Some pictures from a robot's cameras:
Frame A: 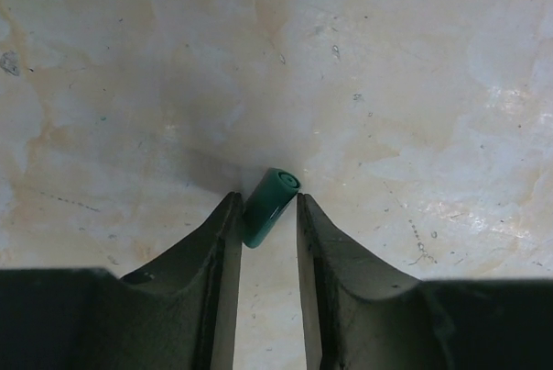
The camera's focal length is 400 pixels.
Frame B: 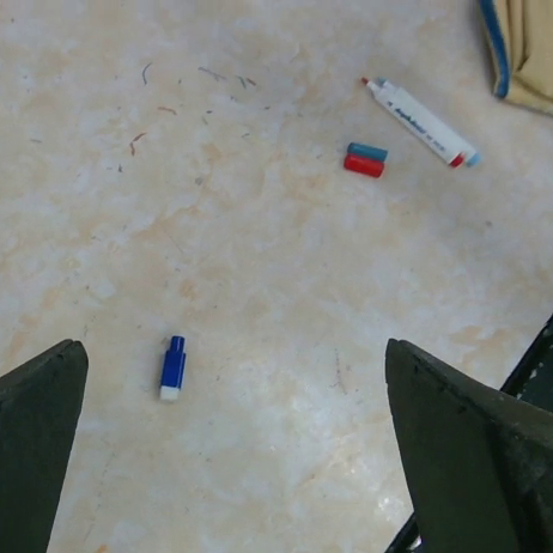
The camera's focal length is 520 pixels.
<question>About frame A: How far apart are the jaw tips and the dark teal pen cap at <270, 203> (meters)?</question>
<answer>about 0.007 metres</answer>
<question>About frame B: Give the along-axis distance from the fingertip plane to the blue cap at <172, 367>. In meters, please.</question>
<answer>about 0.087 metres</answer>
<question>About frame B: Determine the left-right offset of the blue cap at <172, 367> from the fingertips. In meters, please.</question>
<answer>left 0.039 metres</answer>
